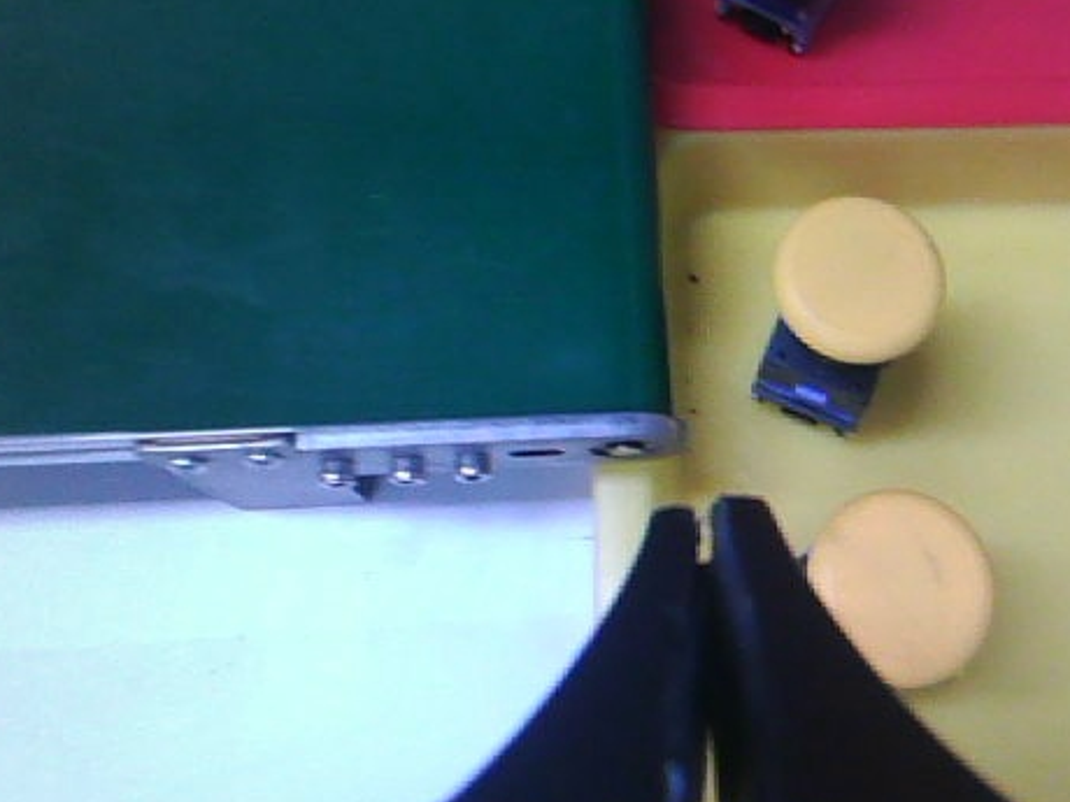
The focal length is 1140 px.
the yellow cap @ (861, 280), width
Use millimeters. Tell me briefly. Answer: Width-wise, the yellow cap @ (861, 280) comes in at 36 mm.
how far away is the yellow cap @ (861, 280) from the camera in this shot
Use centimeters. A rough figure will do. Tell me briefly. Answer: In camera coordinates, the yellow cap @ (861, 280) has a depth of 25 cm.
